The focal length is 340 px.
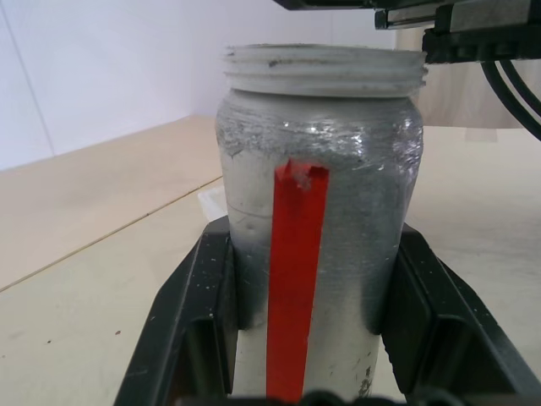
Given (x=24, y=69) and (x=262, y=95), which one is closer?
(x=262, y=95)

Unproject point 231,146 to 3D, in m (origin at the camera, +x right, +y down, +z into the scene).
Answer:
(-0.008, -0.011, 0.066)

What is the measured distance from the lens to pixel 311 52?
5.6cm

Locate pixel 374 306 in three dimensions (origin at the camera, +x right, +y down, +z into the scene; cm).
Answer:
(2.3, 2.3, 7.4)

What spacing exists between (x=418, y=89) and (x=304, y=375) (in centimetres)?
6.4

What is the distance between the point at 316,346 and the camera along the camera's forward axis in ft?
0.244

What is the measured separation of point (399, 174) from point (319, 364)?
0.153ft

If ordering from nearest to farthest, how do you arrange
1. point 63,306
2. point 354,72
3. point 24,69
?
point 354,72 < point 63,306 < point 24,69

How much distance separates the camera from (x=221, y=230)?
79 mm

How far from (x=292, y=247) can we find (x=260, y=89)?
30 mm

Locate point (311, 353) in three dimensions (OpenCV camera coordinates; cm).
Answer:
(0.9, 3.4, 7.5)

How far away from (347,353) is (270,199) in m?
0.042

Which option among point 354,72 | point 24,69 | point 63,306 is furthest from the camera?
point 24,69

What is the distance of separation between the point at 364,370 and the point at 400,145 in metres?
0.057

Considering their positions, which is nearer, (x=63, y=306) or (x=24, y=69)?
(x=63, y=306)

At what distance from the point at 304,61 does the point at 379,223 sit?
0.033 m

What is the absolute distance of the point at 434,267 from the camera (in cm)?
6.9

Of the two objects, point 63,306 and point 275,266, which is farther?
point 63,306

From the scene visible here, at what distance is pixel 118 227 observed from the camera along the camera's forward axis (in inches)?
14.12

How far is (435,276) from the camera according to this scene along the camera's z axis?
67 mm

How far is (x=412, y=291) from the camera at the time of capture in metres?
0.065

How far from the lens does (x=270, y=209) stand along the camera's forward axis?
65 millimetres

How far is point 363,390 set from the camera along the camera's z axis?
0.088 metres
